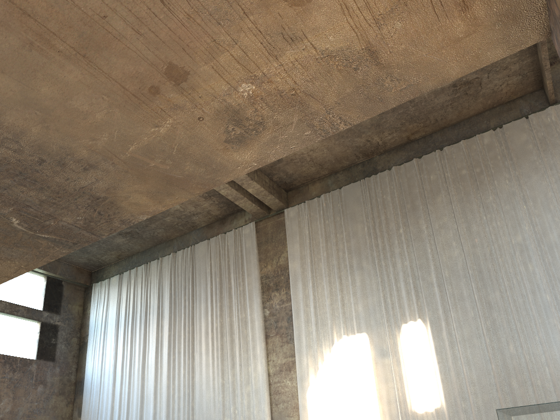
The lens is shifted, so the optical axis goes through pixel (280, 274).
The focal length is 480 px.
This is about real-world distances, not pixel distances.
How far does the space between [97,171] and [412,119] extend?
9776 millimetres

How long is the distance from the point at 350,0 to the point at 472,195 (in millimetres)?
9456

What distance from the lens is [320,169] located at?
13.8 meters

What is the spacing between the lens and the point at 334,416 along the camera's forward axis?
38.2 ft

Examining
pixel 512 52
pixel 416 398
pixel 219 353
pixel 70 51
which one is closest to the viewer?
pixel 70 51

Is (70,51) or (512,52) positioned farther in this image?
(512,52)

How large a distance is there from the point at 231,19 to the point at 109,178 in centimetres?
199

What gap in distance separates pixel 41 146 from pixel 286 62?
211 centimetres

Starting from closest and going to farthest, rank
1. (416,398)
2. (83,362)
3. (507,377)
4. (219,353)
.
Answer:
(507,377)
(416,398)
(219,353)
(83,362)

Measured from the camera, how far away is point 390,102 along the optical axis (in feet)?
12.1

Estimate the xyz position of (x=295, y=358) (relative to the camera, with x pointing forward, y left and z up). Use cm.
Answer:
(1269, -41, -221)

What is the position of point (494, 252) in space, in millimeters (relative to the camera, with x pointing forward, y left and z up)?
(10780, -4802, 507)

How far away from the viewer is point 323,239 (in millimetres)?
13301

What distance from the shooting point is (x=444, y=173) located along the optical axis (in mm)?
11988

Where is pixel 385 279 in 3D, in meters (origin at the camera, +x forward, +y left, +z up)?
(11.92, -2.63, -0.10)

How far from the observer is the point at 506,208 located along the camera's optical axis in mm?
10840

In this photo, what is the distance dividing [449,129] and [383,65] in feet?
33.0

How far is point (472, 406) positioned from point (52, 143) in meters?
9.27

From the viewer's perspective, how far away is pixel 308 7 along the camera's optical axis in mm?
2904

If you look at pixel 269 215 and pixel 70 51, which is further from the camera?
pixel 269 215

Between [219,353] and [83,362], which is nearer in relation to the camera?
[219,353]

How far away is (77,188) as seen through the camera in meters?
4.45

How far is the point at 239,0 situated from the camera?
9.29 ft
